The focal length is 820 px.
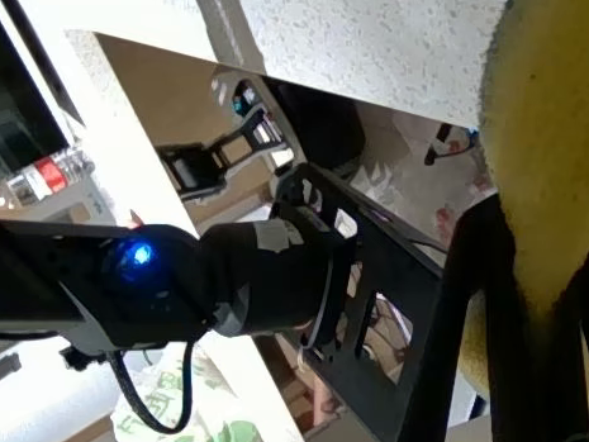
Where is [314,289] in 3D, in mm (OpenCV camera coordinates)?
(18, 52, 620)

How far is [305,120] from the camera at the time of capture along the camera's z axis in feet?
7.645

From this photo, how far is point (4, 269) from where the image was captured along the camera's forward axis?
50.6 centimetres

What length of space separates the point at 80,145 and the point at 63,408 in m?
1.863

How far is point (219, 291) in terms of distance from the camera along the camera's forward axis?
1.929ft

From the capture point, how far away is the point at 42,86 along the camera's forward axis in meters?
1.408

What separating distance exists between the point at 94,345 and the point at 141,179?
0.846m

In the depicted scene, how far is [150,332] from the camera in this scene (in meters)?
0.558

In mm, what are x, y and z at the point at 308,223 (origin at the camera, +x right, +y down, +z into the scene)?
(14, 3, 629)

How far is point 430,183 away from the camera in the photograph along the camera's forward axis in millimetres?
2163

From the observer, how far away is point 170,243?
1.868 ft

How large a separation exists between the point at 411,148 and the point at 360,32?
1.819 m

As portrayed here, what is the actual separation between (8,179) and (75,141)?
12.4 cm

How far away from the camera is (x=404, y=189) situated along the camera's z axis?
7.488ft

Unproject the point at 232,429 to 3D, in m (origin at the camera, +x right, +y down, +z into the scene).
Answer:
(-0.110, 0.400, 1.586)

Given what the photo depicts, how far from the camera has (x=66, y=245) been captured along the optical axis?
53.1 centimetres
